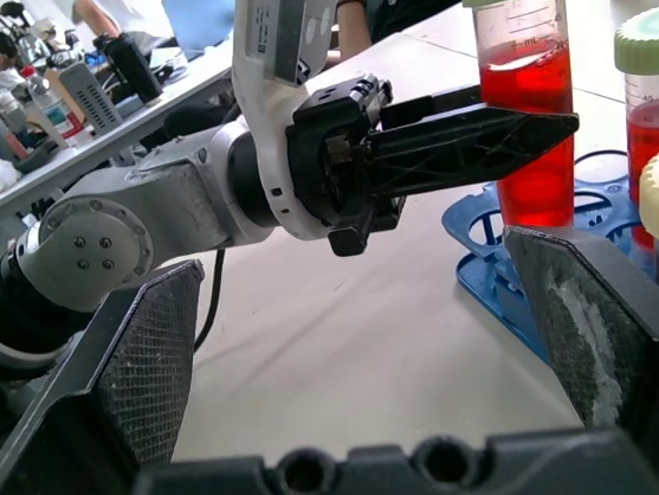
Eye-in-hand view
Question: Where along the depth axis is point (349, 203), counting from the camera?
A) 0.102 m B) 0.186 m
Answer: B

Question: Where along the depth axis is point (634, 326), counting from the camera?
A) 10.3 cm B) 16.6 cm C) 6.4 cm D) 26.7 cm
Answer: C

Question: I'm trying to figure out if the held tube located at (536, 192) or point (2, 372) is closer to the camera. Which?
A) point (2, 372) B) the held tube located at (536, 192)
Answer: B

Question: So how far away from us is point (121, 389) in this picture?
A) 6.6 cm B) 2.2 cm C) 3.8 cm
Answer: A

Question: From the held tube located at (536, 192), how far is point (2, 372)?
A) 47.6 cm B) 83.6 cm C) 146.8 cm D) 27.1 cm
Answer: D

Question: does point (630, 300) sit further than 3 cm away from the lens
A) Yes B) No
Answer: A

